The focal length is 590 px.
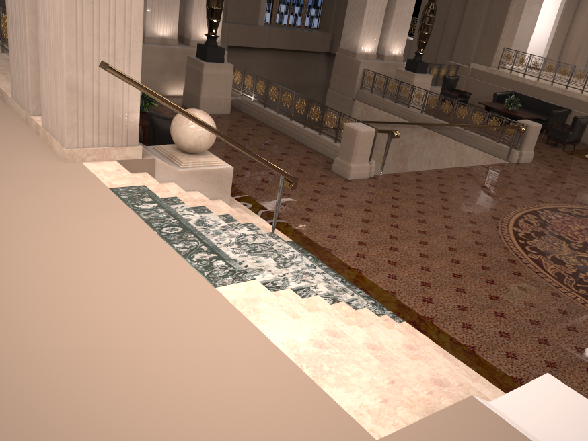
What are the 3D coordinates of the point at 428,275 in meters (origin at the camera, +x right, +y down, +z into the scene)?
(1.56, 0.65, 6.84)

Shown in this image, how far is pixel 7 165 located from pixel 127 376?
3088 millimetres

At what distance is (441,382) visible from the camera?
3967 millimetres

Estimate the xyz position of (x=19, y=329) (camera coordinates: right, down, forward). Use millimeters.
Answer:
(-1475, 584, 3161)

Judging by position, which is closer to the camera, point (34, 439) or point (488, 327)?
point (34, 439)

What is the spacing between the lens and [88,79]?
5.40 meters

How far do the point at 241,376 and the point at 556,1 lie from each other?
21.0m

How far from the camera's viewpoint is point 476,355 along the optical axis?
542 centimetres

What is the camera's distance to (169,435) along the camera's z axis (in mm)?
2616

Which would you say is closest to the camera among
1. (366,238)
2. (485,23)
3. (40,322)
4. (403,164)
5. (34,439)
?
(34,439)

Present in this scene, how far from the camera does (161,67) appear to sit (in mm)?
12413

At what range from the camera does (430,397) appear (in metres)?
3.60

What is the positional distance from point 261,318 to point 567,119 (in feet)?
49.0

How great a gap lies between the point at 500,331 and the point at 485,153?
25.3 ft

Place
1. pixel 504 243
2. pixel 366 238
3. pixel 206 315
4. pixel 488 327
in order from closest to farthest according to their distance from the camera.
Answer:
pixel 206 315
pixel 488 327
pixel 366 238
pixel 504 243

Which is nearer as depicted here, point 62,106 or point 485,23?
point 62,106

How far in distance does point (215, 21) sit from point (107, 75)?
6.49m

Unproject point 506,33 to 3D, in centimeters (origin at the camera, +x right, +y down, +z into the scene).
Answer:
(626, -544, 1798)

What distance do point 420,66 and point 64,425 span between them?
14.1 metres

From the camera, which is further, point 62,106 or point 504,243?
point 504,243

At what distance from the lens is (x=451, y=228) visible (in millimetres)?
8366

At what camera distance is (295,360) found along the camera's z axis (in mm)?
3293

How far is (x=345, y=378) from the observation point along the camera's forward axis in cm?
322
